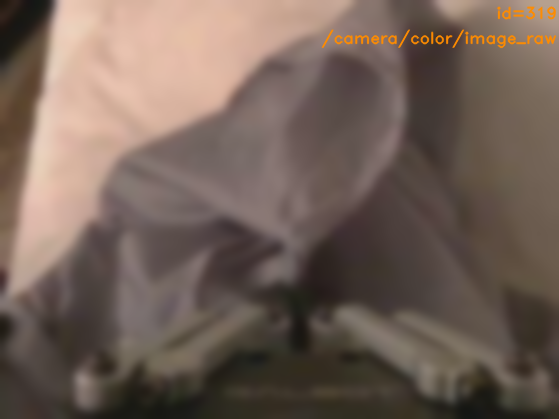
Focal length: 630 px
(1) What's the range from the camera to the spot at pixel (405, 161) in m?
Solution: 0.302 meters.
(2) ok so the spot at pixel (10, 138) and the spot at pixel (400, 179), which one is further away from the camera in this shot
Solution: The spot at pixel (10, 138).
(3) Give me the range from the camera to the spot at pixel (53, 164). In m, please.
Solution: 0.656 meters.
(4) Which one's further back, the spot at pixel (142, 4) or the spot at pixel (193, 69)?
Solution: The spot at pixel (142, 4).
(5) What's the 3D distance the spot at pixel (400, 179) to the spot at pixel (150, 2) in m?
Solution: 0.446 meters.
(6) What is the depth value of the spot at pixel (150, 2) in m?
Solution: 0.637 meters.
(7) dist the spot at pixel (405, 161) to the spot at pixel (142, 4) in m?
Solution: 0.452 meters.
